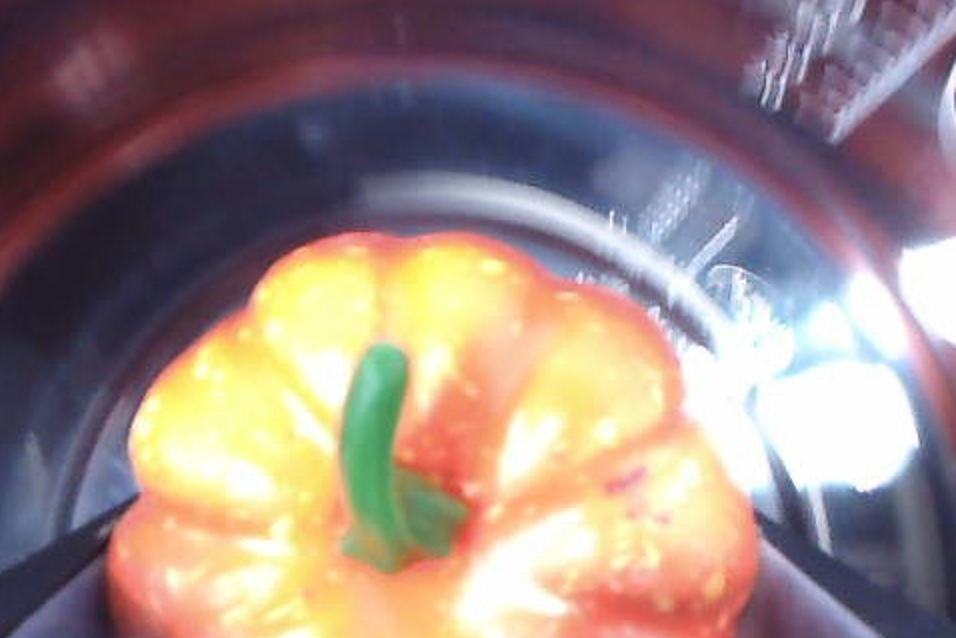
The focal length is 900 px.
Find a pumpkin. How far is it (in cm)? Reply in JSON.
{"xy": [429, 619], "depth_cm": 9.5}
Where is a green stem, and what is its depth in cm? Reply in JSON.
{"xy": [381, 471], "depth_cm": 8.8}
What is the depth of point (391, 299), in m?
0.102
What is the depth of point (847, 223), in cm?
15.5
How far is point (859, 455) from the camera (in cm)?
16.5
